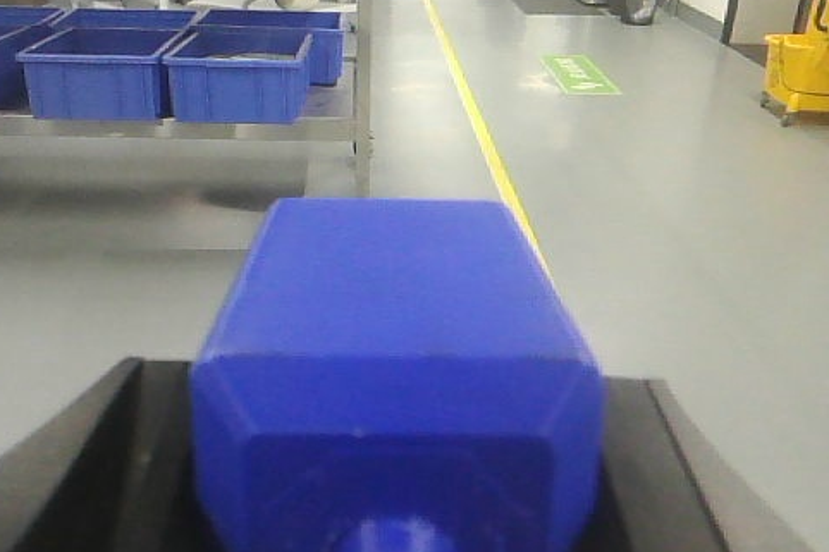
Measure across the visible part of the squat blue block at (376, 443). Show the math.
Physical span ≈ 4.2 cm
Edge pixels: (193, 443), (601, 443)
Span in the image = 601 - 193 = 408 px
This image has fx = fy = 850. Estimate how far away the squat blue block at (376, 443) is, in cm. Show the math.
Depth = focal length × physical span / span in the image = 850 × 4.2 / 408 = 8.8 cm
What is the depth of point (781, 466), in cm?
161.7
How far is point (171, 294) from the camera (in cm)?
214.0
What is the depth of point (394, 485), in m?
0.08
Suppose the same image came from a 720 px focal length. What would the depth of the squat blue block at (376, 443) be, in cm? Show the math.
Depth = focal length × physical span / span in the image = 720 × 4.2 / 408 = 7.4 cm
